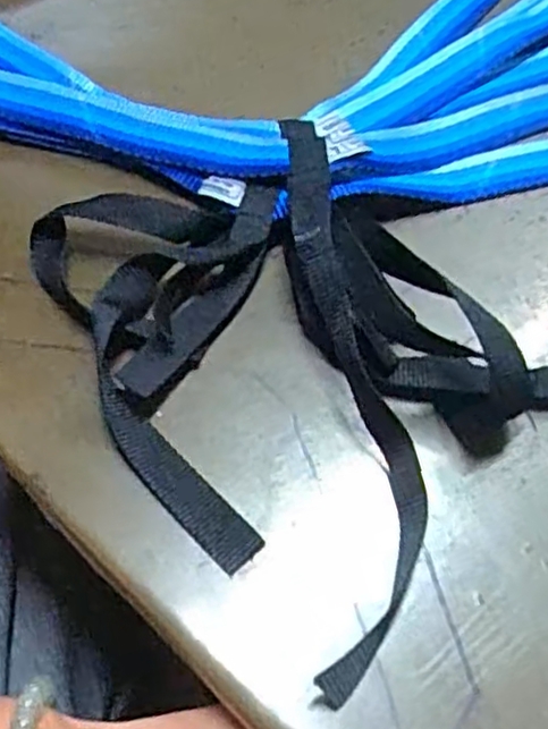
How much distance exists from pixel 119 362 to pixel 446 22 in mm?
257

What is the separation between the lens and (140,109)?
0.36 meters

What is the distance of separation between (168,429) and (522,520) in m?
0.13

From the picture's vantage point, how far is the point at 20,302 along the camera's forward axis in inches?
12.65

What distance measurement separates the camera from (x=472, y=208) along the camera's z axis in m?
0.34

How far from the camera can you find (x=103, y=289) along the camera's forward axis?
1.004 feet

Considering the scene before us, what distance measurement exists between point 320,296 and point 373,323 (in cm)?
2.3

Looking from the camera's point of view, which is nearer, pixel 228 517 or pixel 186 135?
pixel 228 517

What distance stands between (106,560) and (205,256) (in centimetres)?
12.5

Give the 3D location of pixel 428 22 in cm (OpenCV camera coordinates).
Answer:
(8.0, -17.8, 39.8)

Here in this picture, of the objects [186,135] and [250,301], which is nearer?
[250,301]

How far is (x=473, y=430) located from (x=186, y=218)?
0.14 m

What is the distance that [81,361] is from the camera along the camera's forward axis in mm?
304

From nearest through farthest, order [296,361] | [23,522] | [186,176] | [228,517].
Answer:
[228,517] < [296,361] < [186,176] < [23,522]

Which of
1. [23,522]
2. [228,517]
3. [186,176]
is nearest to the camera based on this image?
[228,517]

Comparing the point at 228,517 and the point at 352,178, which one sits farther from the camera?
the point at 352,178

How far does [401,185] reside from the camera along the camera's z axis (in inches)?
13.20

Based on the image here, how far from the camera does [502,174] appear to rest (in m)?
0.35

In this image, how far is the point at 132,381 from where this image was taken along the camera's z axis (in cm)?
29.7

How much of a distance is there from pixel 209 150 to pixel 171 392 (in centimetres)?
11.5

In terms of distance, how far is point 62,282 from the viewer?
32.1 cm

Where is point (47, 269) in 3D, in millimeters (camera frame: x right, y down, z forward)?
(-96, -40, 324)

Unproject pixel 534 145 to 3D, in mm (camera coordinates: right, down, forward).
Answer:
(123, -104, 364)
